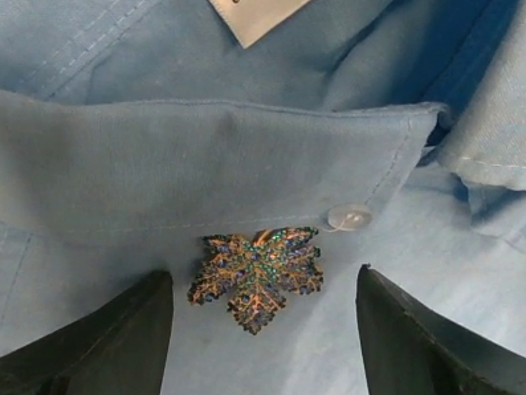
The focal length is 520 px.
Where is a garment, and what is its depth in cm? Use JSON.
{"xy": [494, 122], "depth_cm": 9.7}
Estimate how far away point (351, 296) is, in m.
0.163
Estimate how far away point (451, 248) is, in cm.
15.7
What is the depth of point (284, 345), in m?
0.168
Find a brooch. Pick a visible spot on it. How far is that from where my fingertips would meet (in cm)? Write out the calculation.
Where the fingertips would meet: pixel (260, 279), depth ~ 14.9 cm
Brooch: pixel (270, 264), depth ~ 14.9 cm
Forward = object depth - fingertip depth = 14.9 - 14.9 = 0.0 cm
Right of the fingertips ~ 0.3 cm
Down from the fingertips ~ -0.4 cm
Distance = sqrt(forward**2 + right**2 + down**2) = sqrt(0.0**2 + 0.3**2 + (-0.4)**2) = 0.5 cm
